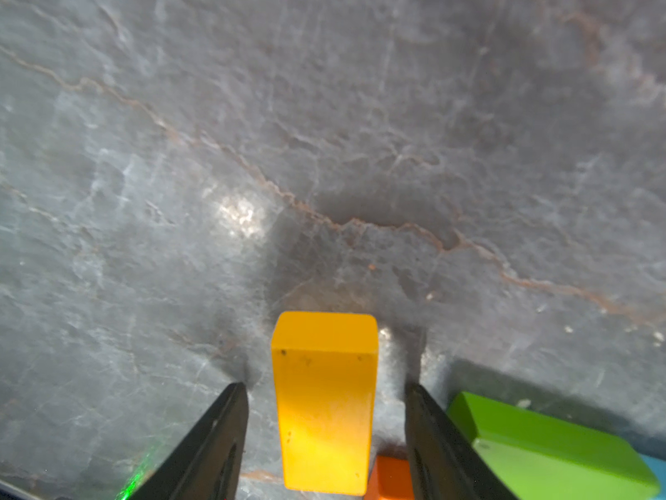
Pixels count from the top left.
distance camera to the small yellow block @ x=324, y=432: 9 centimetres
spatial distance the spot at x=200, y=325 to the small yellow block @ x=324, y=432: 5 centimetres
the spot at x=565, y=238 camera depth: 7 centimetres
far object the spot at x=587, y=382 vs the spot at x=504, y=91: The spot at x=587, y=382
